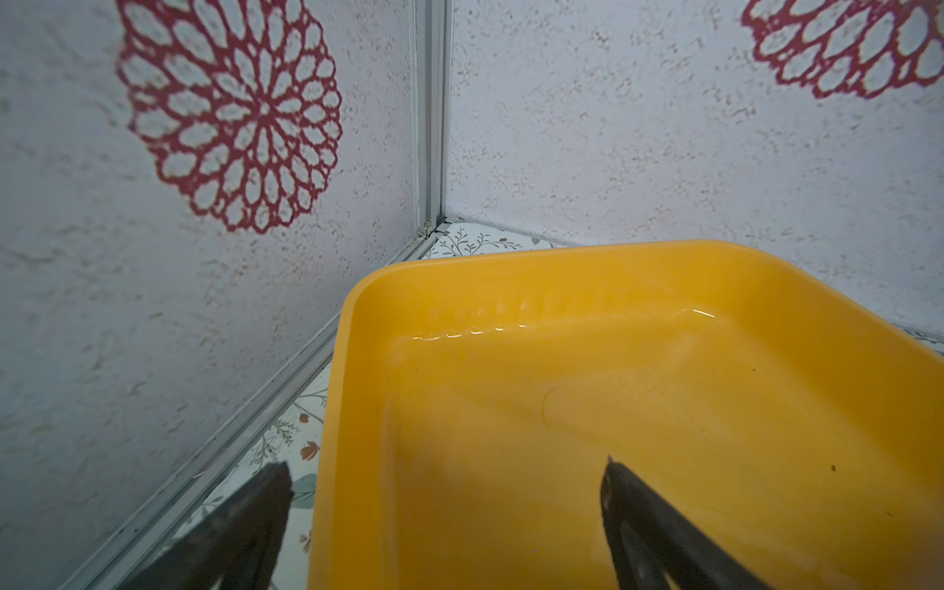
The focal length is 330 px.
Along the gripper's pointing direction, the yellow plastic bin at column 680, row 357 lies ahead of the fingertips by 15.7 centimeters.
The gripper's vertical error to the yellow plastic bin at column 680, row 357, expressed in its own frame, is 8.0 centimeters down.
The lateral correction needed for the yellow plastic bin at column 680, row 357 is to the right.
